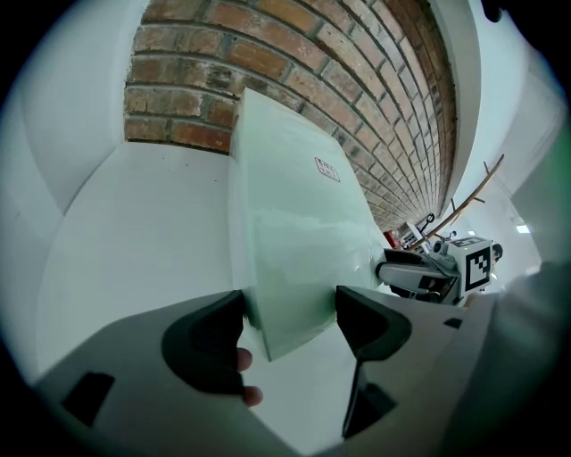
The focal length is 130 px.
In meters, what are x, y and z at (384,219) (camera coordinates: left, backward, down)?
(-0.810, -0.967, -0.052)

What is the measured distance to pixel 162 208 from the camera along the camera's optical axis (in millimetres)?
136

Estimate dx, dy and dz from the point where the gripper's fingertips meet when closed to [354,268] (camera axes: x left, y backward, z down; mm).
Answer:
(-53, -1, -15)

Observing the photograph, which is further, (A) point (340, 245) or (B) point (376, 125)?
(B) point (376, 125)

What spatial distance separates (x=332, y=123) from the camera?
281 millimetres

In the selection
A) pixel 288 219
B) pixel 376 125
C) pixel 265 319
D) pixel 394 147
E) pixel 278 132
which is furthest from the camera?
pixel 394 147

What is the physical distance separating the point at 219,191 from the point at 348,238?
0.190 m

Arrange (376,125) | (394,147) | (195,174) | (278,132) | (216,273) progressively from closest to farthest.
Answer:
(278,132)
(216,273)
(195,174)
(376,125)
(394,147)

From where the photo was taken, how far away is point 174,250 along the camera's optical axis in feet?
0.397

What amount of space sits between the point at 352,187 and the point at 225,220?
0.165 m

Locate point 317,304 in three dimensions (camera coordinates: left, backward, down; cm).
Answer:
(-2.1, -8.3, 5.4)

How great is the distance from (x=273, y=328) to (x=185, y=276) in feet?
0.355

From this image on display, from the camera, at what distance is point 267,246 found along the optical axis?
7.5cm

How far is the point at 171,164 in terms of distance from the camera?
17.7 cm

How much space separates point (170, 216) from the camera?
0.137 meters

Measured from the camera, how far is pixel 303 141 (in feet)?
0.399

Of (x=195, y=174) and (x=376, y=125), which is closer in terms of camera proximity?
(x=195, y=174)

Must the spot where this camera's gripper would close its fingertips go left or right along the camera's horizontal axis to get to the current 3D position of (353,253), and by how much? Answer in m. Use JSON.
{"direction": "right", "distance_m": 0.053}

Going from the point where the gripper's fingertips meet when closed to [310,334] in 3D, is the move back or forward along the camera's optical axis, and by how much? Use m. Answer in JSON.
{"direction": "back", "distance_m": 0.034}

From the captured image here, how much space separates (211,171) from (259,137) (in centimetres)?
15.9

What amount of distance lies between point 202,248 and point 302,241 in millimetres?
119

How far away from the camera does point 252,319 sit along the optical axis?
0.070 meters

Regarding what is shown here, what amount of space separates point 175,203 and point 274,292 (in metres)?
0.174

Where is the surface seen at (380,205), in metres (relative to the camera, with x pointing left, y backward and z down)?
(-0.583, -0.735, -0.122)

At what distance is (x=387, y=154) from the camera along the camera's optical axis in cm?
41.2

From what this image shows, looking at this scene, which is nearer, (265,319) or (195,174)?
(265,319)

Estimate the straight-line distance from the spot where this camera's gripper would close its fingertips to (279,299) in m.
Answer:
0.043
